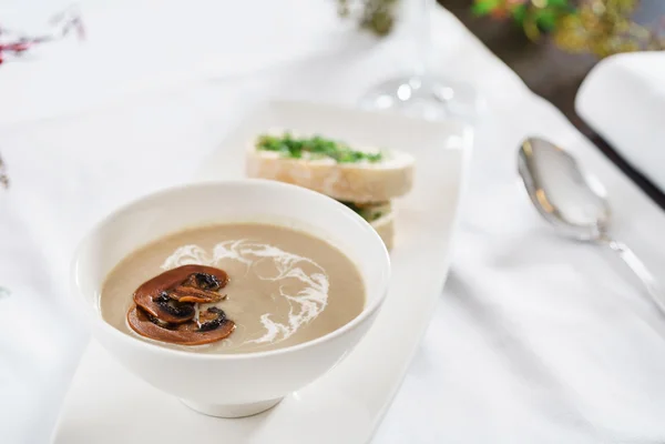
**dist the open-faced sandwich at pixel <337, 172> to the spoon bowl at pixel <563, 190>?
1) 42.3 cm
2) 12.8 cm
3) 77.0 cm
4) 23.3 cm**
2)

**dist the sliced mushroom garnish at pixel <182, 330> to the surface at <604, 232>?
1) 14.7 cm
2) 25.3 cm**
2)

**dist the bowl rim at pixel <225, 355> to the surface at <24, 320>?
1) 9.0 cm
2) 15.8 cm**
2)

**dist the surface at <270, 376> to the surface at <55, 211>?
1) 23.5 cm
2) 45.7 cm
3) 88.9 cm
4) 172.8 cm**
1)

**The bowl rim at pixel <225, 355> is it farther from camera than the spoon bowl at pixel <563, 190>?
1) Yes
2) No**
2)

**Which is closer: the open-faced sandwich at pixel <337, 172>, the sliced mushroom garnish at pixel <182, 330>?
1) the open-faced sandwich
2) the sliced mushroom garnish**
2)

